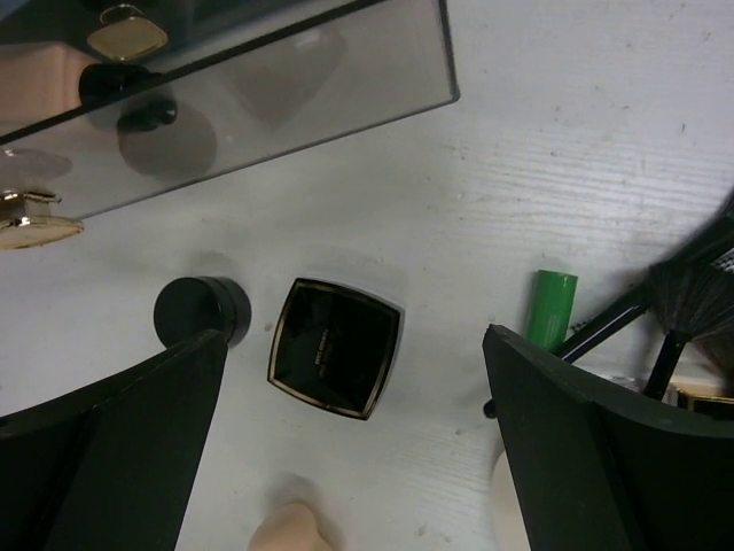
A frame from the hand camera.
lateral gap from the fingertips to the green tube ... Right 0.09 m.
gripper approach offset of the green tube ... 0.05 m.
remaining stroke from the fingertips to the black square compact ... 0.05 m.
